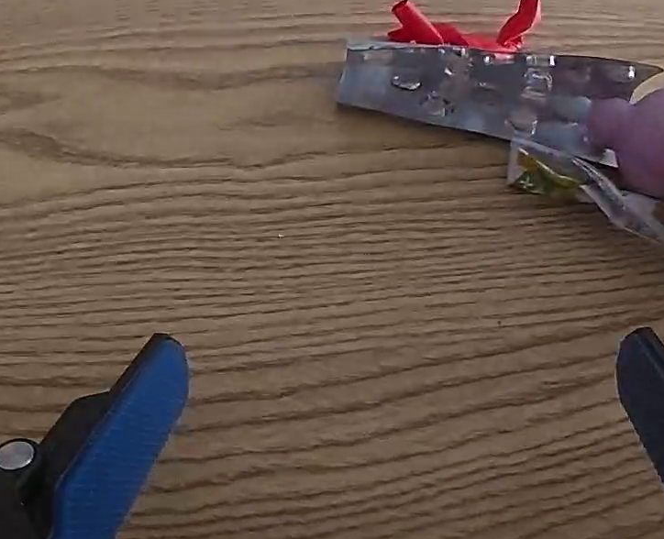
### How far away from the viewer does the point at (117, 469) sit?
0.09 meters.

### How far away from the viewer does the point at (271, 187) sit?
0.17 meters.

### How far away from the viewer does the point at (533, 488) sit?
0.13 meters.

### How far away from the viewer does the point at (457, 247) sit?
0.16 meters.

### How far away from the viewer does the point at (252, 245) sit?
0.16 meters.

### How far away from the viewer does the point at (511, 459) sit?
0.13 meters.

